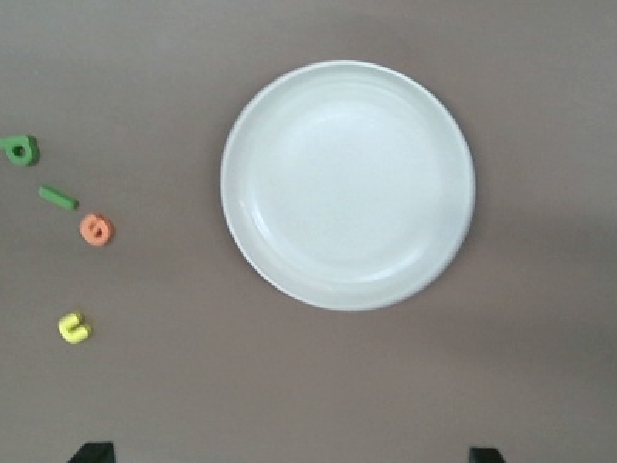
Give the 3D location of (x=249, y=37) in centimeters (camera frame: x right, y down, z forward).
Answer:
(-4.6, -15.3, 47.8)

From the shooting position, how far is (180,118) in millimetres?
502

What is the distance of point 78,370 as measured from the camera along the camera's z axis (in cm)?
57.8

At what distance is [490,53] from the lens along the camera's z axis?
45.5cm

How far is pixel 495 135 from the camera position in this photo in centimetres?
47.0

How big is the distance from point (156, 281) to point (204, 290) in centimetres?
4.4

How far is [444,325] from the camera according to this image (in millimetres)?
515

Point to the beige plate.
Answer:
(348, 188)

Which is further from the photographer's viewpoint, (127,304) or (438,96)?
(127,304)

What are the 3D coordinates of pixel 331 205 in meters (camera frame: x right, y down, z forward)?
(0.019, -0.022, 0.495)

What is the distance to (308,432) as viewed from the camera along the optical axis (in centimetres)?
56.0

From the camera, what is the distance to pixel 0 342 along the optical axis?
0.583 metres

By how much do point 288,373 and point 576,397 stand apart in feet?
0.844

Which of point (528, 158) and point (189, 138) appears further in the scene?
point (189, 138)

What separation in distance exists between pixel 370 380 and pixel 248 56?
0.298 metres

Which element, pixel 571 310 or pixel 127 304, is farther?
pixel 127 304

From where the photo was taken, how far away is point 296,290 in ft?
1.664

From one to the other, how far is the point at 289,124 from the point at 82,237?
0.216 meters
